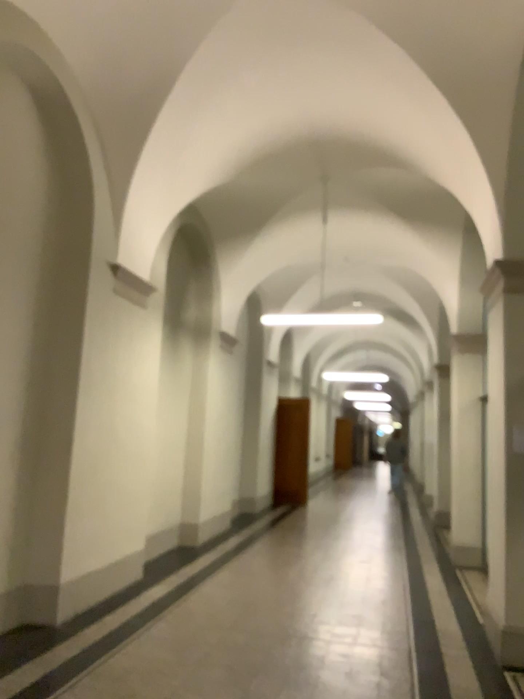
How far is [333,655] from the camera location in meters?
4.32

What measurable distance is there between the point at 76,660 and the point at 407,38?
5060 millimetres

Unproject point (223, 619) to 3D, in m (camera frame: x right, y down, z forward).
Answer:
(-0.32, 2.24, 4.91)

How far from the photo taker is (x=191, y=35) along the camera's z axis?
489cm

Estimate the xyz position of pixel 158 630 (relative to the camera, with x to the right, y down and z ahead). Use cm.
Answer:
(-81, 219, 461)

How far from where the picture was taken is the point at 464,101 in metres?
4.66

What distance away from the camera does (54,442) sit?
190 inches

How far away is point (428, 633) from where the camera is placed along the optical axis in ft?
15.4

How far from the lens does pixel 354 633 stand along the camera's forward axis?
4.72m

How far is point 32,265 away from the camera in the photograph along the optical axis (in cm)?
480

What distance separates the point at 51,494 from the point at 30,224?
216 centimetres

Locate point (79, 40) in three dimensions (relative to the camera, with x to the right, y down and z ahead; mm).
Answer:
(-1388, -2312, 4496)

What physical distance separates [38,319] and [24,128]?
1500 mm

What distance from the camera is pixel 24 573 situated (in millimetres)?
4590

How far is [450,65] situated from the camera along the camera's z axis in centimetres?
450
